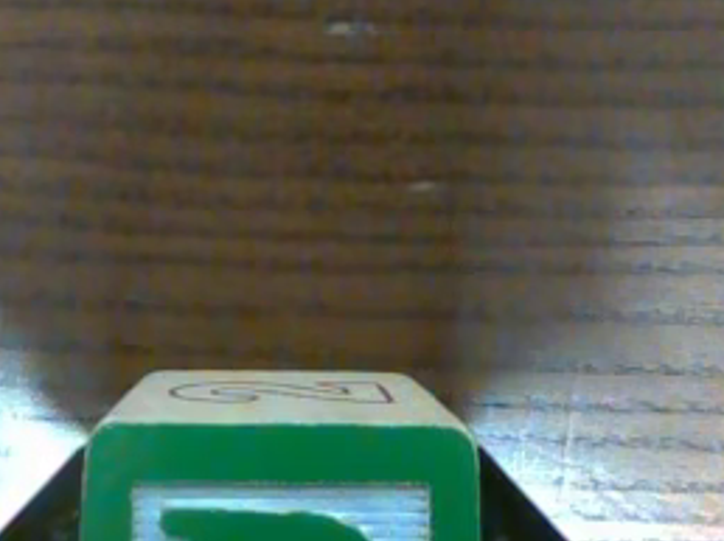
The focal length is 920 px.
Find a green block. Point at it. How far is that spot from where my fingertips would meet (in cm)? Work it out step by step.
Where the fingertips would meet: pixel (253, 500), depth ≈ 9.5 cm
Green block: pixel (284, 483), depth ≈ 7.0 cm
Ahead = object depth - fingertip depth = 7.0 - 9.5 = -2.5 cm
Right of the fingertips ≈ 0.3 cm
Down from the fingertips ≈ -1.0 cm
Distance = √(ahead² + right² + down²) = √((-2.5)² + 0.3² + (-1.0)²) = 2.7 cm
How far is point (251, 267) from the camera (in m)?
0.095
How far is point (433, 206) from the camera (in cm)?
9.3
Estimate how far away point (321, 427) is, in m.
0.070
